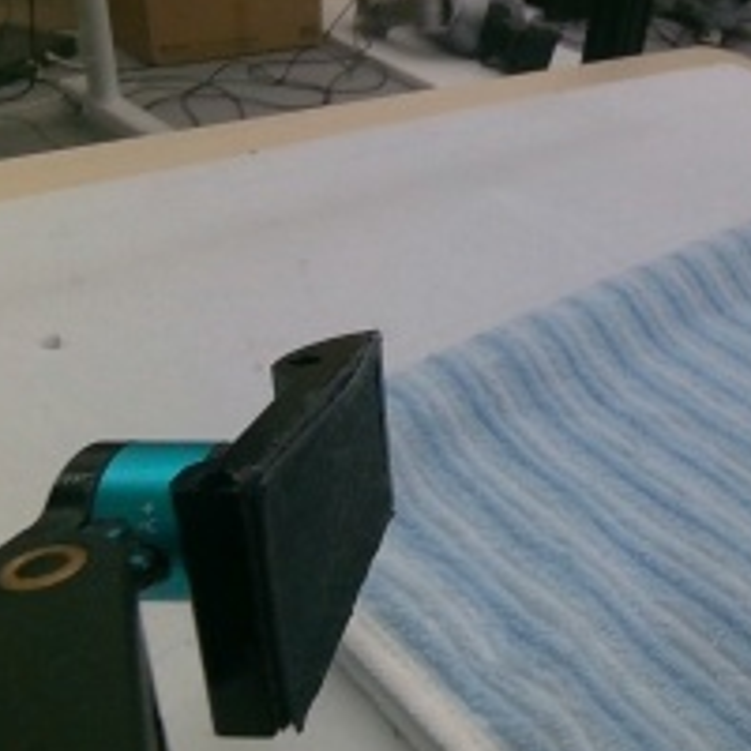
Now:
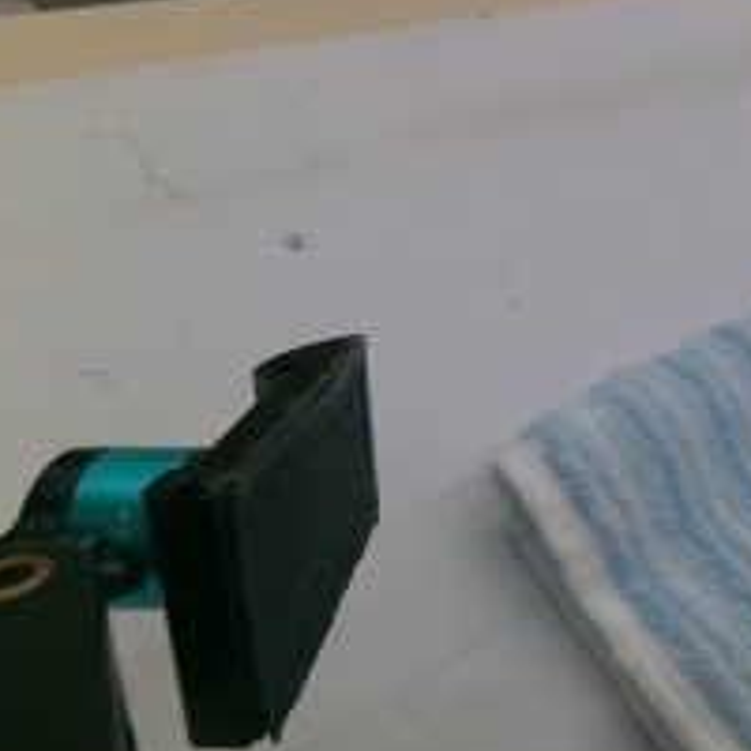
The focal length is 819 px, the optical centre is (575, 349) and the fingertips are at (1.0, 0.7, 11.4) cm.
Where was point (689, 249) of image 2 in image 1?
[422, 310]
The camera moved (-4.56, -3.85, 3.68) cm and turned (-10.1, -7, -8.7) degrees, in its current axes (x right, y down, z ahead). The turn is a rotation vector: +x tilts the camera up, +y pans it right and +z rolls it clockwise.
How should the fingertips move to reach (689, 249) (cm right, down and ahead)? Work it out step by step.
Match in image 1: (422, 310)
Lens distortion: small
With the camera's turn undone = (422, 310) rotated by (10.1, 7, 8.7) degrees = (540, 149)
Parallax in x = 540 - 689 = -149 px
Pixels from centre = 540 - 575 = -35 px
Depth = (focal length × move right - pixels from centre × move ahead) / parallax = (819 × (-4.56) - (-35) × 3.68) / (-149) = (-3734.64 - (-128.8)) / (-149) = -3605.84 / (-149) = 24.2 cm
Right of the camera = (x - centre x) × depth / focal length = (689 - 575) × 24.2 / 819 = 3.4 cm
Down from the camera = (y - centre y) × depth / focal length = (249 - 349) × 24.2 / 819 = -3.0 cm
From the fingertips = (right, down, depth) - fingertips = (3.4, -3.0, 24.2) - (1.0, 0.7, 11.4) = (2.4, -3.7, 12.8) cm
Would the fingertips close on that exact spot? no
